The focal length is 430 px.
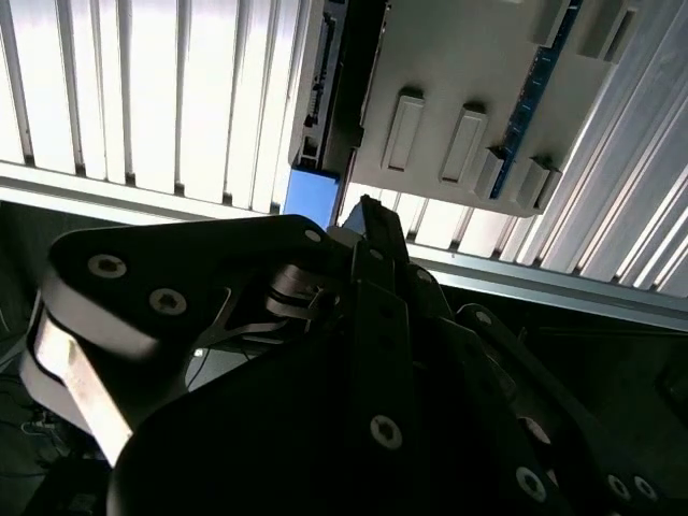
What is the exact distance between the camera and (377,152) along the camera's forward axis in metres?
0.321

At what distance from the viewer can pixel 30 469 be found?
186.7 centimetres

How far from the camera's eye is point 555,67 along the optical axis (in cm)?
28.9

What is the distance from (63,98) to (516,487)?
371 mm

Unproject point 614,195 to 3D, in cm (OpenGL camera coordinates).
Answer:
(22.2, 4.9, -34.4)

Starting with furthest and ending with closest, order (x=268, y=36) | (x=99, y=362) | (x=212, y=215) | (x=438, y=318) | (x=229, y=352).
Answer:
(x=229, y=352) > (x=212, y=215) > (x=268, y=36) > (x=438, y=318) > (x=99, y=362)

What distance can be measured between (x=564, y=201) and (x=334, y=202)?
25.0cm

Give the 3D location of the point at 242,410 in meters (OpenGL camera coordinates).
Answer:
(-0.016, -0.024, -0.066)

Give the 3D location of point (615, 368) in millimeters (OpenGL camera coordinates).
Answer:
(898, -372, -1387)

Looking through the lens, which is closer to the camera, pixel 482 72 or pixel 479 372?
pixel 479 372

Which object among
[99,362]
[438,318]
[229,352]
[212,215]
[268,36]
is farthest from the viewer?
[229,352]

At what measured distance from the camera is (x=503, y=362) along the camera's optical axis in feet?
0.357

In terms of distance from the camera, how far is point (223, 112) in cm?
31.5

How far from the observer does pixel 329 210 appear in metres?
0.183

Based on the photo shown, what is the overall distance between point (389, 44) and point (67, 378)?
276mm

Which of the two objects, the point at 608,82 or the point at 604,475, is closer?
the point at 604,475

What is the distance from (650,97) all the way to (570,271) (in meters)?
0.151

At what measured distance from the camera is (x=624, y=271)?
1.251ft

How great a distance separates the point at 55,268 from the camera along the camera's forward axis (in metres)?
0.070

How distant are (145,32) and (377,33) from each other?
21.5 centimetres

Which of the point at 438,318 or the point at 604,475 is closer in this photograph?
the point at 604,475

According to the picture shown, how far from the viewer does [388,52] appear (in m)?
0.286

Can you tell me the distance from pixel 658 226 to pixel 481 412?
14.78 inches
